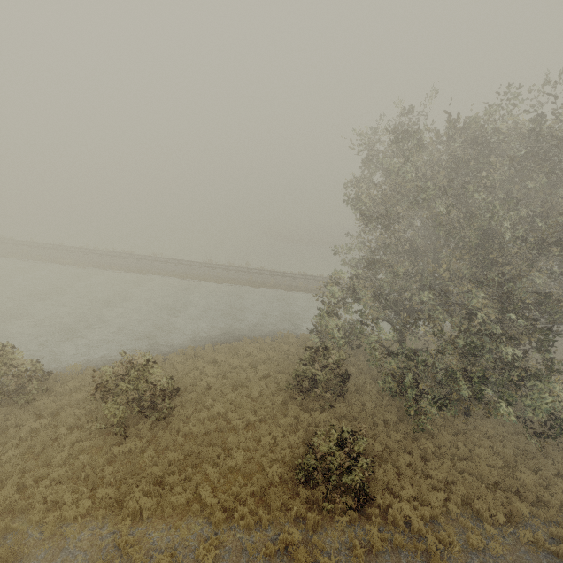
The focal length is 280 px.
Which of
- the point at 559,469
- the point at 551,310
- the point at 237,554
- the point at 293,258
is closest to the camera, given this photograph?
the point at 237,554

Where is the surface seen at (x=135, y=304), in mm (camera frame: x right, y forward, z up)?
(-12423, 24100, -1940)

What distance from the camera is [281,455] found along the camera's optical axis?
38.0ft

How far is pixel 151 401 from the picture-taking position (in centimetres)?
1263

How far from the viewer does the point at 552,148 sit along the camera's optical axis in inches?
389

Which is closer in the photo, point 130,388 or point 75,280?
point 130,388

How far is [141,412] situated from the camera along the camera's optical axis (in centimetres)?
1079

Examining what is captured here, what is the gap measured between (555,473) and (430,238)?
40.1 feet

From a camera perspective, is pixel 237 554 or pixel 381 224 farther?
pixel 381 224

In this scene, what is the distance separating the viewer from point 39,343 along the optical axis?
17019mm

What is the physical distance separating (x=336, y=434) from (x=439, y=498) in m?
4.74

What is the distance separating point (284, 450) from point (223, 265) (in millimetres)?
26209

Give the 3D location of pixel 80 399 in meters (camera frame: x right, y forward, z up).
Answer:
(-9.10, 12.78, -5.35)

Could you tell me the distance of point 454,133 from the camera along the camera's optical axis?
11.4 meters

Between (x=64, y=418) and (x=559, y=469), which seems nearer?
(x=64, y=418)

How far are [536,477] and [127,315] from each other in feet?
84.5

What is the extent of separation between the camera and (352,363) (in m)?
19.2

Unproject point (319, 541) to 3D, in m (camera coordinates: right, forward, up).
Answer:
(1.17, 8.88, -8.12)

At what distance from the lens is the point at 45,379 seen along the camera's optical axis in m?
13.3

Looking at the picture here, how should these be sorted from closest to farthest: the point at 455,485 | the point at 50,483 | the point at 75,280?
the point at 50,483
the point at 455,485
the point at 75,280

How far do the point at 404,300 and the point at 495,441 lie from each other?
319 inches

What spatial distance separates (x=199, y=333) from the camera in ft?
68.2
